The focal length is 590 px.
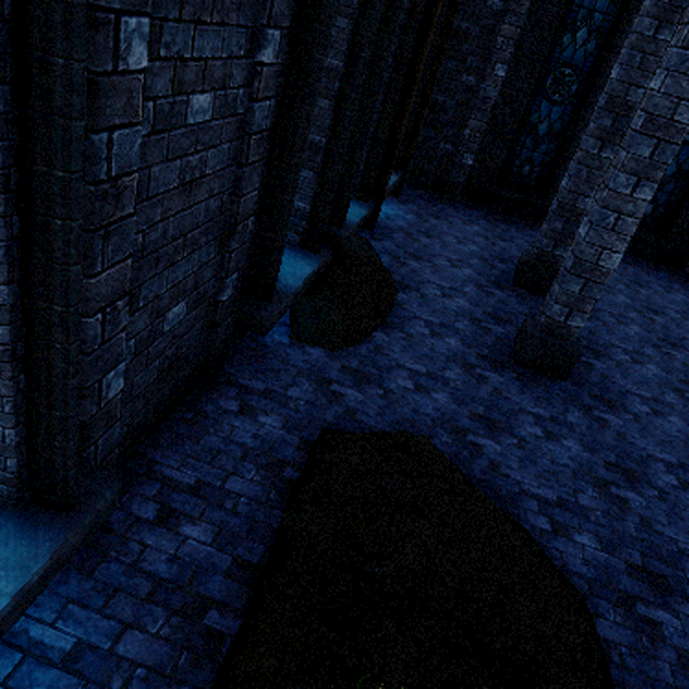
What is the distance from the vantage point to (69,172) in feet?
7.62

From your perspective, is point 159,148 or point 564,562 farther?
point 564,562

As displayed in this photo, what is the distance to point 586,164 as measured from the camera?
947cm

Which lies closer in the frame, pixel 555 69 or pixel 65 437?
pixel 65 437

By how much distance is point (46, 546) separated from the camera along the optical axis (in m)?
3.02

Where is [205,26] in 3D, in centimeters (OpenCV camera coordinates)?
(-81, -183, 352)

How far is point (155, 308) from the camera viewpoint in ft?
13.5

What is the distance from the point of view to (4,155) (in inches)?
88.4

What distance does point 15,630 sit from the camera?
3.19 meters

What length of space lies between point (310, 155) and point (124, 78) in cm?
431

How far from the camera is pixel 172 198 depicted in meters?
3.82

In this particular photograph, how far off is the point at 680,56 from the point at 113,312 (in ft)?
19.7

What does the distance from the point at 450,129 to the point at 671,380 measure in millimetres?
8230

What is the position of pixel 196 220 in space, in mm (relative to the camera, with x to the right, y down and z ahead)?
(-1074, -879, 4286)

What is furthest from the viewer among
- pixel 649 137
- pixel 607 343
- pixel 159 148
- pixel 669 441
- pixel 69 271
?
pixel 607 343

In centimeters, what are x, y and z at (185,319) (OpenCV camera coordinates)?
(-128, -18, 471)

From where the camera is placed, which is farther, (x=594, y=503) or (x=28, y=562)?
(x=594, y=503)

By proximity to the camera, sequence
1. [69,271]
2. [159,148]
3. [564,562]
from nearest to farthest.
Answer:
[69,271]
[159,148]
[564,562]

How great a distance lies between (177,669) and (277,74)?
13.9 feet

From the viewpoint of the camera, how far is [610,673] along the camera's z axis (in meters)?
3.99

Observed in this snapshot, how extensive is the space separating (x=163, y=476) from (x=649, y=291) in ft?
36.7

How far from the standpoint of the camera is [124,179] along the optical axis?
10.1ft

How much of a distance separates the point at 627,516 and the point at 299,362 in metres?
3.61
